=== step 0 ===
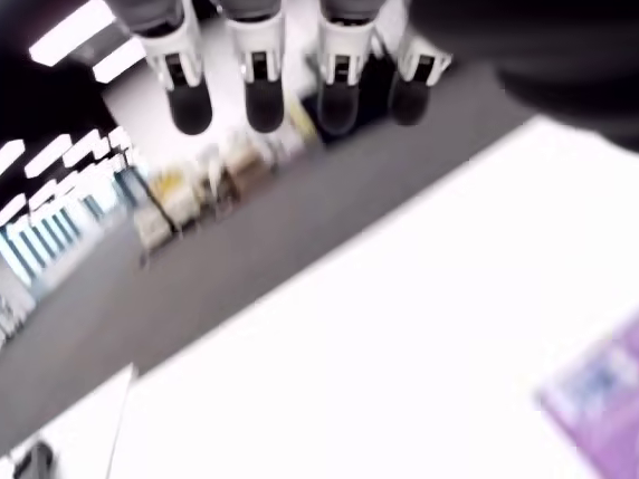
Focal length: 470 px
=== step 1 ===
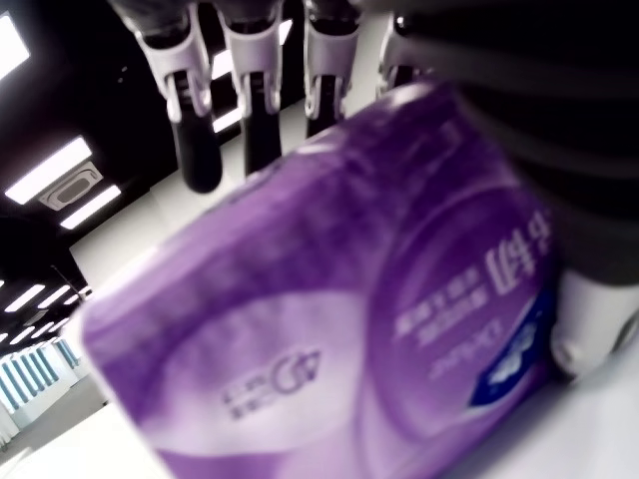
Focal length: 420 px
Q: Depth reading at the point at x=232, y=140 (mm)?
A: 5174
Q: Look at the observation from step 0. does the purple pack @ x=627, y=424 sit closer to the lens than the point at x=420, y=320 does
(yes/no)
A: yes
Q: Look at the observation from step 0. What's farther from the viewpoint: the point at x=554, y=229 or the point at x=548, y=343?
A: point at x=554, y=229
